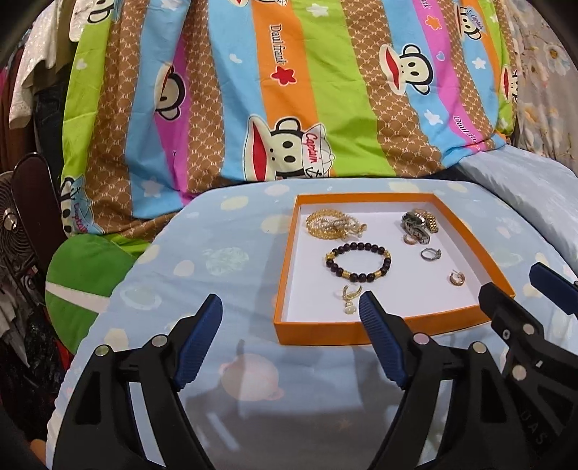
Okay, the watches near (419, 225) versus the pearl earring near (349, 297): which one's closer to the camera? pearl earring
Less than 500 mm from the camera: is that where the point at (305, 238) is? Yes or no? Yes.
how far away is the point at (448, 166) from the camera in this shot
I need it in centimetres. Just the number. 43.4
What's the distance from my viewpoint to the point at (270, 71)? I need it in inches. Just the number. 18.2
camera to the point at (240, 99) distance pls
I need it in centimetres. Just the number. 45.9
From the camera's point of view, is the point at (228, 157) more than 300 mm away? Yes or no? Yes.
